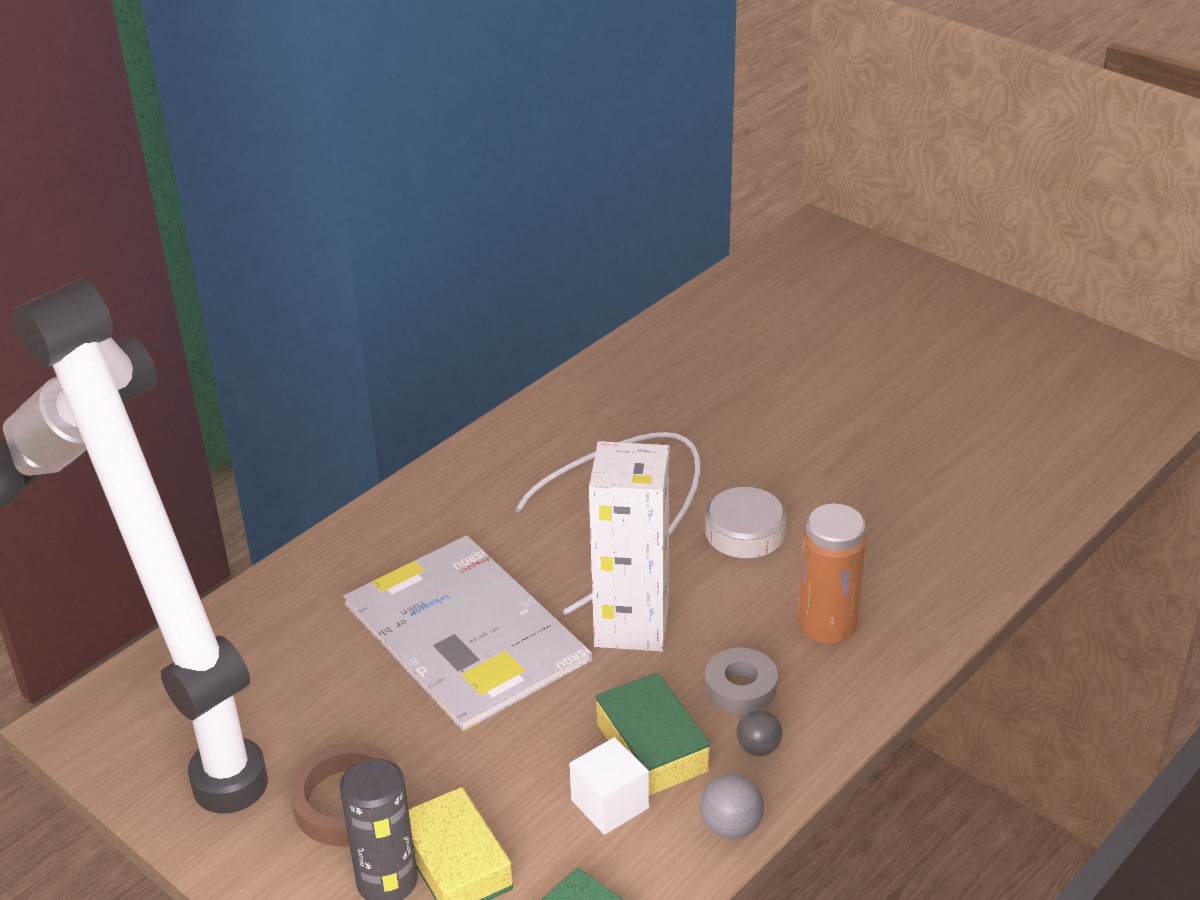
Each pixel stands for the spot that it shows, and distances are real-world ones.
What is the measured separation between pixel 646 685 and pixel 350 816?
13.12 inches

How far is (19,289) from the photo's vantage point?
255.0 cm

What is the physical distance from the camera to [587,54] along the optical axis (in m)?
2.657

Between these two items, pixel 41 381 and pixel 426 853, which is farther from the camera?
pixel 41 381

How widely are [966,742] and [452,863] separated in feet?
4.693

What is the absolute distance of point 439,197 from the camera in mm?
2536

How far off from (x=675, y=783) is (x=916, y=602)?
348 mm

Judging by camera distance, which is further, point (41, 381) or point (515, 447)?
point (41, 381)

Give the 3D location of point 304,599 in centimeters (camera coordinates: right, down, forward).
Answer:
(-30.5, 15.4, 179.4)

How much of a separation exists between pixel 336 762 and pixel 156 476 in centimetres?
142.4

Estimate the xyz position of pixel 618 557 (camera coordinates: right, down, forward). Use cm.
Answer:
(1.8, 10.2, 165.2)

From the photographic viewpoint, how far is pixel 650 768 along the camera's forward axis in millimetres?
1556

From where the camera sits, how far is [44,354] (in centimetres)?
135.0

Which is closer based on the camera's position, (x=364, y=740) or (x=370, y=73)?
(x=364, y=740)

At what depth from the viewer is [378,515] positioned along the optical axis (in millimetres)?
1897

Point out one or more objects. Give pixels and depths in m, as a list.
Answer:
- book [466, 631]: 1.736 m
- sponge [654, 730]: 1.588 m

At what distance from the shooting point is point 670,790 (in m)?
1.584

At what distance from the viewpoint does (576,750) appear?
5.330 feet
